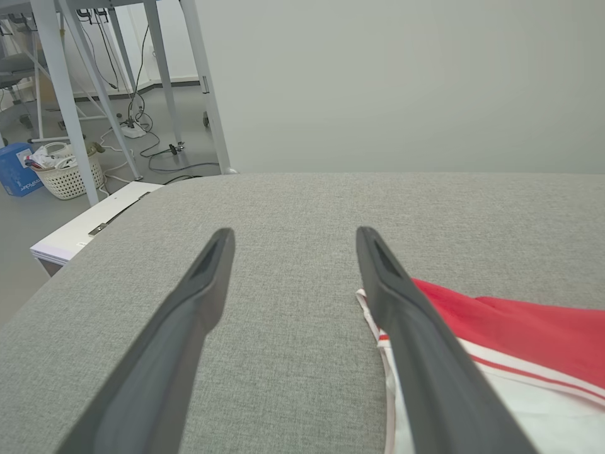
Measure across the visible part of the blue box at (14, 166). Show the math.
True span ~ 22.8 cm
Opposite edges: (6, 146), (26, 194)
Apparent span = sqrt((26 - 6)**2 + (194 - 146)**2) = 52 px
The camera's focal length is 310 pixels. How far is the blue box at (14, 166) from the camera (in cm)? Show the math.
Depth = focal length * true span / apparent span = 310 * 22.8 / 52 = 135.9 cm
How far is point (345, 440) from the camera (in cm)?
16.7
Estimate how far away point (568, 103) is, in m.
0.504
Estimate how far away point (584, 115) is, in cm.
50.6
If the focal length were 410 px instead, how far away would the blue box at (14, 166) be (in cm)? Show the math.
Depth = focal length * true span / apparent span = 410 * 22.8 / 52 = 179.8 cm
